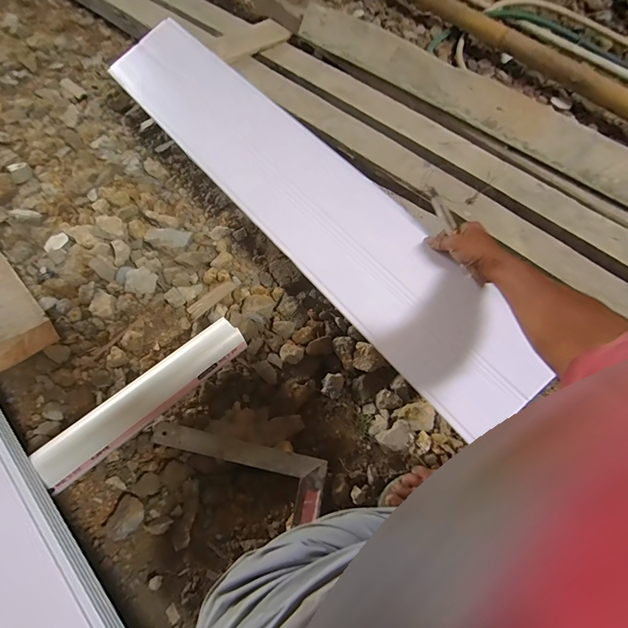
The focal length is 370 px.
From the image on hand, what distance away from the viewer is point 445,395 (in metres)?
0.58

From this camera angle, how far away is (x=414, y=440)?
2.223 ft

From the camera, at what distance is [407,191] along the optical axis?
825mm

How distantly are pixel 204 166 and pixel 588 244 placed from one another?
0.84 metres

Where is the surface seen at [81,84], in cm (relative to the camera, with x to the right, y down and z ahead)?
(-72.9, -71.8, 115.3)

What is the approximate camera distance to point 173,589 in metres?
0.57

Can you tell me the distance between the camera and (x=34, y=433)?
26.27 inches

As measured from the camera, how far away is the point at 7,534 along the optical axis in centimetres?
50.7

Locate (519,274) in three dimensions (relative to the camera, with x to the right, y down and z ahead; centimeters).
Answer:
(28.1, -5.4, 50.3)

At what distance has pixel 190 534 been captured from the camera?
0.59 meters

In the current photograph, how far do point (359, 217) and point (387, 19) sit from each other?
113.0cm

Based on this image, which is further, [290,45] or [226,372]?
[290,45]

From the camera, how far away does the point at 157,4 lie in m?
1.22

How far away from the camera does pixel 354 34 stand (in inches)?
40.63

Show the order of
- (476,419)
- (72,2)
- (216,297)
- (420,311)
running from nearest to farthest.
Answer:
(476,419)
(420,311)
(216,297)
(72,2)

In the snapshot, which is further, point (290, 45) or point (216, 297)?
point (290, 45)

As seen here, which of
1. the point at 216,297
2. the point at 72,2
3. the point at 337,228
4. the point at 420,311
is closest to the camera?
the point at 420,311

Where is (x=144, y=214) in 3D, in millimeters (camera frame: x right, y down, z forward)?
(-417, -246, 905)

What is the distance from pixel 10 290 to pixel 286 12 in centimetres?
110.8

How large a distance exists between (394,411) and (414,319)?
19.6 cm

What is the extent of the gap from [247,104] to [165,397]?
2.117 ft

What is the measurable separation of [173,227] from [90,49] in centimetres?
90.2
